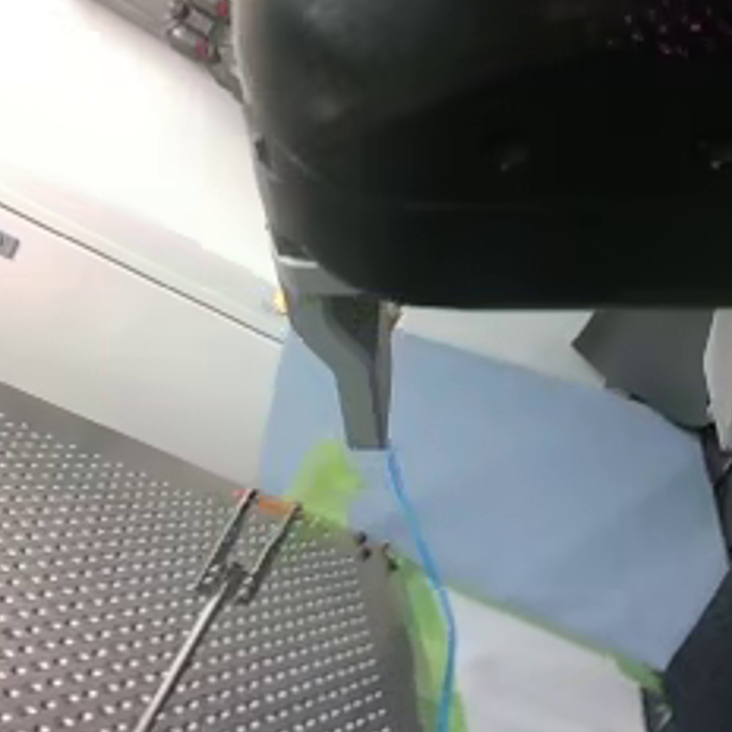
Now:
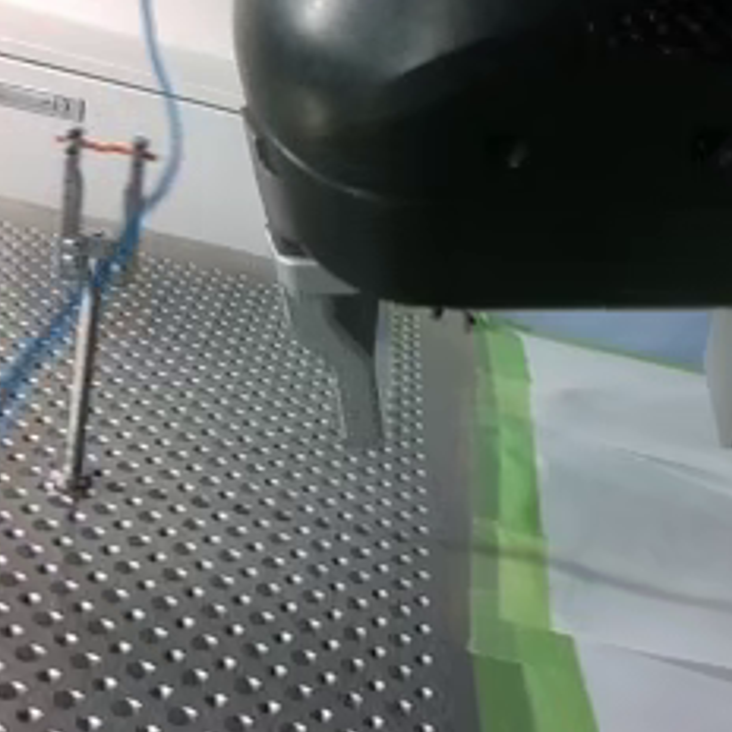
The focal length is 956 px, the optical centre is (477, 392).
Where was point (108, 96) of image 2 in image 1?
[42, 242]
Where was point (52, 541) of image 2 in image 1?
out of view
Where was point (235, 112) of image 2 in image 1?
[167, 284]
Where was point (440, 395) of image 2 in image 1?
[387, 659]
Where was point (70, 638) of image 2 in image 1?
out of view
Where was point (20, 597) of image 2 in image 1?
out of view
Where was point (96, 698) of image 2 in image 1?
out of view
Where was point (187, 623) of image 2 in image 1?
out of view
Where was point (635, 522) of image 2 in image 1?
out of view
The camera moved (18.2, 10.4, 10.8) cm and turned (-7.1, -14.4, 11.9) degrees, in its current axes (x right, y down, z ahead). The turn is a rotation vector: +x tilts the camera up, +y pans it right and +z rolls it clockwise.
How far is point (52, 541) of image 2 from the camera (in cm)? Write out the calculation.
In image 1: out of view, so can't triangulate
Depth by eye ≈ 41.5 cm
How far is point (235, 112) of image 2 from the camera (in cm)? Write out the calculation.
In image 1: (167, 284)
Lens distortion: small
Without the rotation = (167, 284) rotated by (7.1, 14.4, -11.9) degrees = (386, 211)
Parallax in x = 386 - 235 = 151 px
Pixels from centre = 386 - 477 = -91 px
Depth = (focal length * move right - pixels from centre * move ahead) / parallax = (956 * 18.2 - (-91) * 10.8) / 151 = (17399.2 - (-982.8)) / 151 = 18382 / 151 = 121.7 cm
